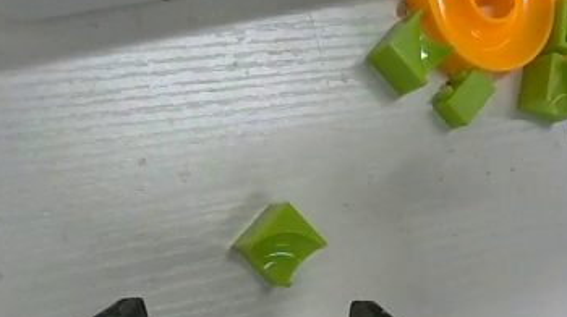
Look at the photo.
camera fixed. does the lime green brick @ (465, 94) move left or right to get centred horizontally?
Left
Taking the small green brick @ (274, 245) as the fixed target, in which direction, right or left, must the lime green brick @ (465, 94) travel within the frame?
Left
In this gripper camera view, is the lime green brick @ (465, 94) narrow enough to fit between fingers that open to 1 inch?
Yes
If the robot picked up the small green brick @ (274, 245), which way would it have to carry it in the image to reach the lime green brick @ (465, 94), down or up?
Up
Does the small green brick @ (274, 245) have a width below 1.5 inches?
Yes
